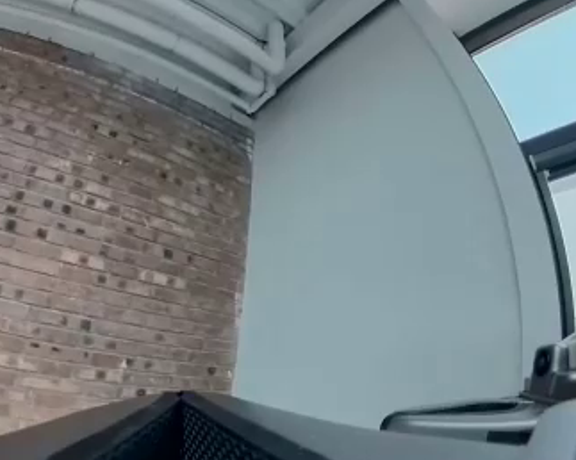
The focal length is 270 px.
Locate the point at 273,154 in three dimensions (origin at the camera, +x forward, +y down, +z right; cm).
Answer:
(150.8, -41.4, -6.5)

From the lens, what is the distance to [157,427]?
6.7 centimetres

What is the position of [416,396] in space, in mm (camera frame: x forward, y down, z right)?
(766, 477, 425)

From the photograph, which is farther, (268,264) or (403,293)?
(268,264)

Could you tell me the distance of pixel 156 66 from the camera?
1201 millimetres

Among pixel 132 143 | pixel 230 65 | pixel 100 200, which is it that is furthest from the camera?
pixel 230 65

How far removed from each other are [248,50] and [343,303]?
111.7cm

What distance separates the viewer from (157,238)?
1.010m

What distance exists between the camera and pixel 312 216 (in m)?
1.231

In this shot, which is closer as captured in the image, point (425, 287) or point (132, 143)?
point (425, 287)

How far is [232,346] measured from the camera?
1152 mm

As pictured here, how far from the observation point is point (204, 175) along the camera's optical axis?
1.288m

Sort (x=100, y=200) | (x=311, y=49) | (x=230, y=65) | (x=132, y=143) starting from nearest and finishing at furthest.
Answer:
(x=100, y=200), (x=132, y=143), (x=230, y=65), (x=311, y=49)

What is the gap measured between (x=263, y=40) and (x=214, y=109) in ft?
1.629

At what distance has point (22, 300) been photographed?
556 mm

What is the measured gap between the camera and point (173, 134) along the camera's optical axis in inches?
47.96

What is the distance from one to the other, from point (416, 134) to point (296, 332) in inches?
34.98

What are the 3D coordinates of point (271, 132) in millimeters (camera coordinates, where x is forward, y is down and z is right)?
(1575, -559, -71)

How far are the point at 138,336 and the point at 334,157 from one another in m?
1.120

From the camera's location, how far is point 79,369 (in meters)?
0.639

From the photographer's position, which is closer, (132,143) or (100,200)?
(100,200)

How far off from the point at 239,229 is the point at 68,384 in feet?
3.404

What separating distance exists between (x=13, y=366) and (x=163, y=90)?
1444 mm
